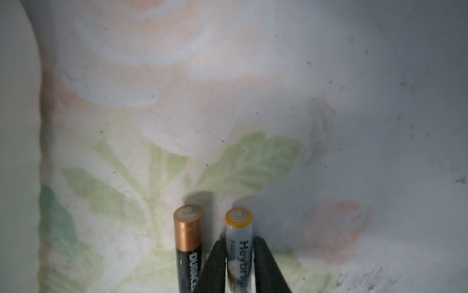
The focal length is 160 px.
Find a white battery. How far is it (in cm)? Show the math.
Pixel: (239, 218)
Endpoints: (226, 250), (252, 250)
Size in pixels = 252 - 226 = 26 px
Real size: about 1.3 cm
Depth = focal length * real size / size in pixels = 160 * 1.3 / 26 = 8.0 cm
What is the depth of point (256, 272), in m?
0.081
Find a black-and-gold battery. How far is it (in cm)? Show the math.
Pixel: (189, 214)
Endpoints: (176, 248), (201, 248)
Size in pixels = 201 - 176 = 25 px
Real size: about 1.3 cm
Depth = focal length * real size / size in pixels = 160 * 1.3 / 25 = 8.3 cm
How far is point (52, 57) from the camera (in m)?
0.070
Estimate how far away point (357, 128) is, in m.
0.081
